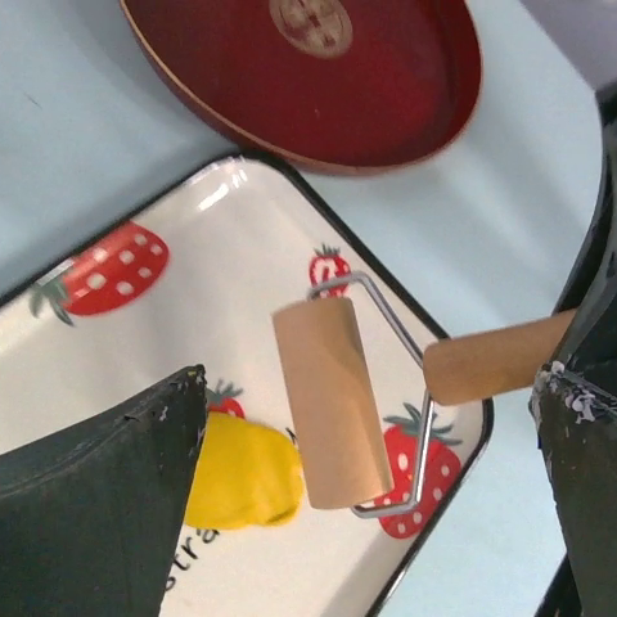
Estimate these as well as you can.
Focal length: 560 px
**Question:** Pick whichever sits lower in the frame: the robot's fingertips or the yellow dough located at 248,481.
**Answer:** The yellow dough located at 248,481 is lower in the frame.

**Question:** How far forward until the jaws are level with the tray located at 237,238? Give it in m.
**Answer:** 0.186 m from the fingertips.

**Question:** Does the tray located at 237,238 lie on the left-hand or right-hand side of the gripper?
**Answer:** Left for the tray located at 237,238.

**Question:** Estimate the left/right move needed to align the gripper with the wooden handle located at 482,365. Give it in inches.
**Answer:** About 1.8 in to the right, I think.

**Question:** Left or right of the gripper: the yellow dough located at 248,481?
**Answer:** From what I can see, left.

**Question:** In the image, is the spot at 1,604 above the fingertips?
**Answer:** No.

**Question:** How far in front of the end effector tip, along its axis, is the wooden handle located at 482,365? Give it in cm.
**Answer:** 4.7 cm along the approach axis.

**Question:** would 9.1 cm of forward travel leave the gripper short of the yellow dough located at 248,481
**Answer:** no

